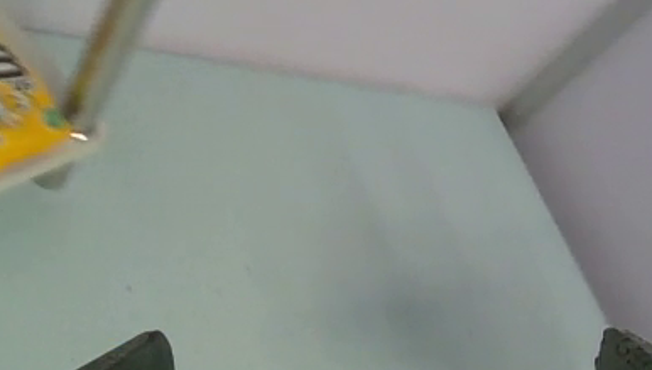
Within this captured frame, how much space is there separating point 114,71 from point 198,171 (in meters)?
0.178

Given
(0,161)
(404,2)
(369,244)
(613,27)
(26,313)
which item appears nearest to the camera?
(0,161)

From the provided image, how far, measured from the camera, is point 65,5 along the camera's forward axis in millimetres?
648

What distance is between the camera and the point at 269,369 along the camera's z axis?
0.562m

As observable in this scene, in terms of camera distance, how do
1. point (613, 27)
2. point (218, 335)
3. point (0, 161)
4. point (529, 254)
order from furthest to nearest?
1. point (613, 27)
2. point (529, 254)
3. point (218, 335)
4. point (0, 161)

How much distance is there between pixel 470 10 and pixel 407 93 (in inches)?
5.18

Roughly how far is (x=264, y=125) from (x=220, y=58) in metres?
0.086

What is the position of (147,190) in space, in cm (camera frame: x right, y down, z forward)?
(-14.3, 0.6, 60.9)

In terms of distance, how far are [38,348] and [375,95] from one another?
50.4 cm

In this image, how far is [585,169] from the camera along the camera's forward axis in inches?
37.24

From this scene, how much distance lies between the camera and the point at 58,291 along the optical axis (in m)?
0.513

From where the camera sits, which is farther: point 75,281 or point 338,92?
point 338,92

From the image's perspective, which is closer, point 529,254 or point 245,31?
point 245,31

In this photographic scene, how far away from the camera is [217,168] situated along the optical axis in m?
0.663

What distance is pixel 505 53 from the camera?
0.923 meters

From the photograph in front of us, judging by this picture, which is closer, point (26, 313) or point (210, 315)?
point (26, 313)

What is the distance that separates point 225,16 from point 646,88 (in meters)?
0.518

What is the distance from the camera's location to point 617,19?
2.960ft

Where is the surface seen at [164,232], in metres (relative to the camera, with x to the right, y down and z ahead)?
(-0.127, 0.039, 0.590)

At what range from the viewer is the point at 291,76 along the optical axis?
799mm

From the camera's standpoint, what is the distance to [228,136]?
0.694 m

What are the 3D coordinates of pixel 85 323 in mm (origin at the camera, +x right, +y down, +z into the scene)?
(-165, 96, 509)

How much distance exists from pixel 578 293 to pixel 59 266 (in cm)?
59.8
